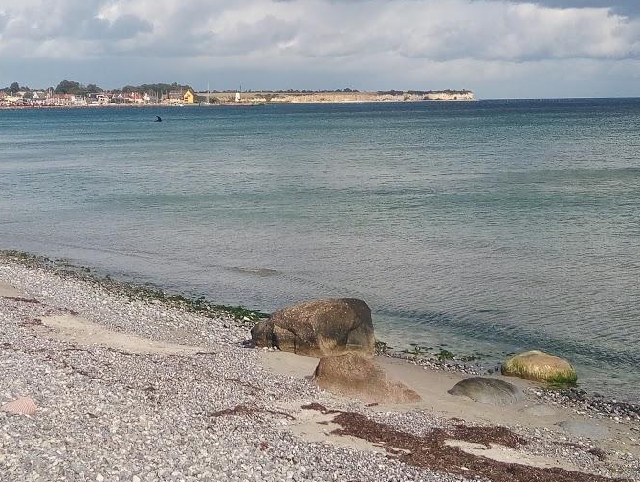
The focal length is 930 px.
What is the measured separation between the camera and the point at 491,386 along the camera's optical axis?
67.8ft

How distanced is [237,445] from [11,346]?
776cm

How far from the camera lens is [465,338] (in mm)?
26365

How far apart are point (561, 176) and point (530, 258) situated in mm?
33810

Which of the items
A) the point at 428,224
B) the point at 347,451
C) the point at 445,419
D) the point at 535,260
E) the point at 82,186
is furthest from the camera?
the point at 82,186

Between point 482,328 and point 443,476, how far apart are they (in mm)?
12913

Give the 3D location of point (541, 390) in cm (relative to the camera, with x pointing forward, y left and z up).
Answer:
(2167, -488, -323)

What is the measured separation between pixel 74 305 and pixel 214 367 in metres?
8.28

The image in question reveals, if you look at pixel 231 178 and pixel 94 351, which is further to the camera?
pixel 231 178

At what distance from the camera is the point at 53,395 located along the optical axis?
53.3ft

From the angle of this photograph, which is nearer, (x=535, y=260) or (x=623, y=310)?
(x=623, y=310)

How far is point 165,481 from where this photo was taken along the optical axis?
41.6 ft

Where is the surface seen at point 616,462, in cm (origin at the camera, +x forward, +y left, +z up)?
(1712, -508, -374)

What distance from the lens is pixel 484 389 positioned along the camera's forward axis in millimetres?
20580

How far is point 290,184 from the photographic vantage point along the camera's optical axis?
66416 mm

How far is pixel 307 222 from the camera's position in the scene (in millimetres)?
47213

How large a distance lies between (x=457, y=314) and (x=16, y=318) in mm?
12880

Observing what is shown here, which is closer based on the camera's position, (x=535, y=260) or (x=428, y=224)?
(x=535, y=260)

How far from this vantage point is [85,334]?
76.8 feet

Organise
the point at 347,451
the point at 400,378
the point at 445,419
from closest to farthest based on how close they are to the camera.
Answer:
the point at 347,451 < the point at 445,419 < the point at 400,378

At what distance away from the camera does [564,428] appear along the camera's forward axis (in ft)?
62.1

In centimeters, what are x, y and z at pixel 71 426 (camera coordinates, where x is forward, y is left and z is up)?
(1447, 382, -281)

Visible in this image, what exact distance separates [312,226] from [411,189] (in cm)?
1771
